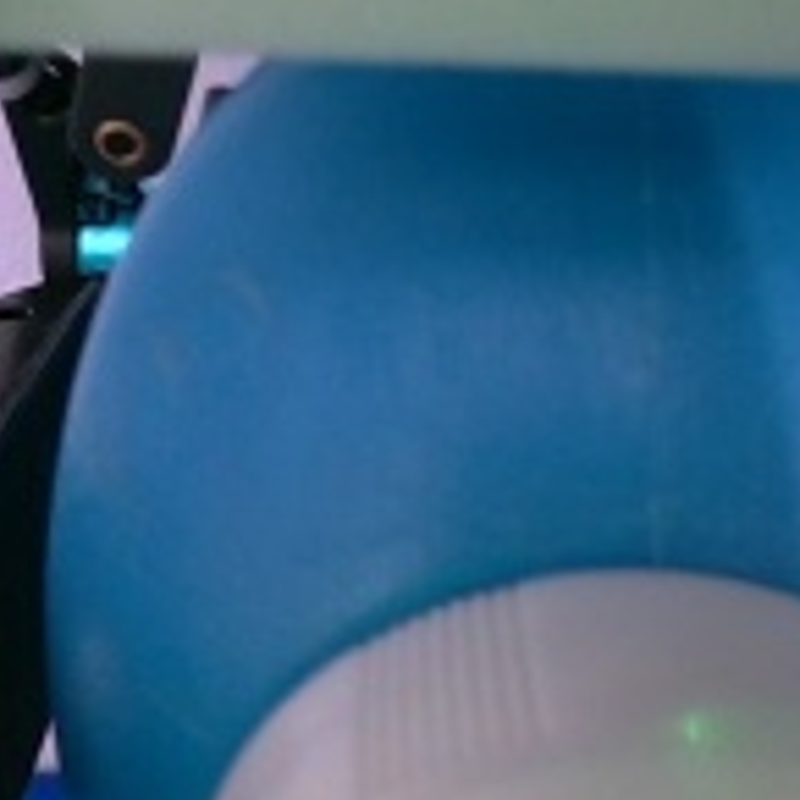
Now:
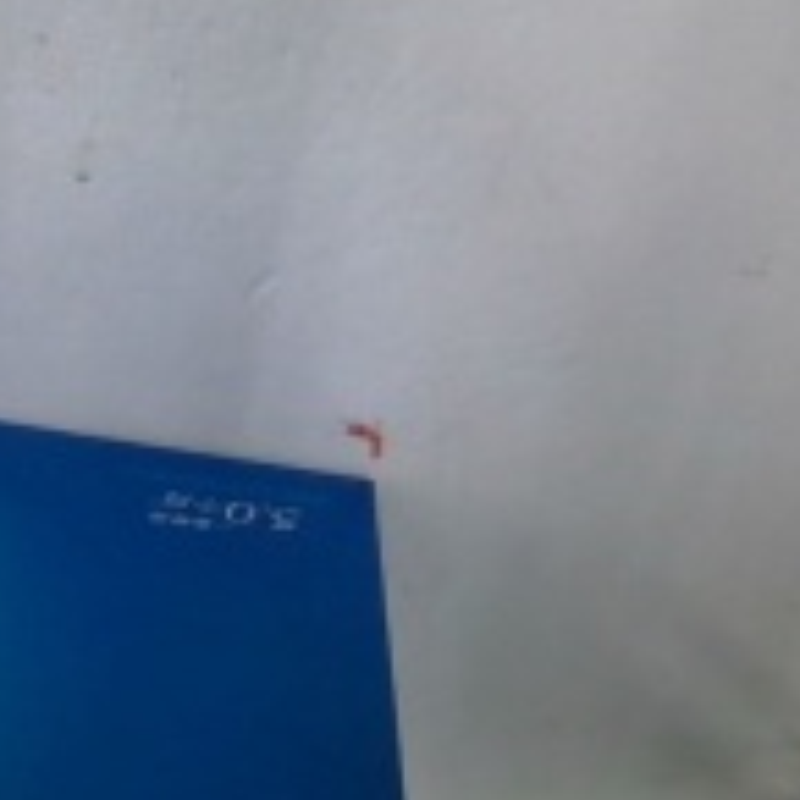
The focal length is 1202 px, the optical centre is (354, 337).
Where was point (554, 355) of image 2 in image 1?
hidden
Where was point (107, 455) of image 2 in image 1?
out of view
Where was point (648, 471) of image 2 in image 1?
hidden
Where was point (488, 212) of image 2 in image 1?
hidden
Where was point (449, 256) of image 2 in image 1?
hidden
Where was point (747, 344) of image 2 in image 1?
hidden
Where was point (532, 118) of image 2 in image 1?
hidden
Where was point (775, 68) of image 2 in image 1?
hidden
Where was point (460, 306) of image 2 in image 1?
hidden
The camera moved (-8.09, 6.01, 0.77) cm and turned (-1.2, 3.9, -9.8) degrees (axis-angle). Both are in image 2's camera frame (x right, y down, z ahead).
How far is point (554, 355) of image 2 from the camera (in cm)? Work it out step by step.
Same point in image 1: hidden, so can't triangulate
Depth by eye ≈ 29.2 cm
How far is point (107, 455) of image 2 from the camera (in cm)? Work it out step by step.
Same point in image 1: out of view, so can't triangulate
Depth by eye ≈ 28.5 cm
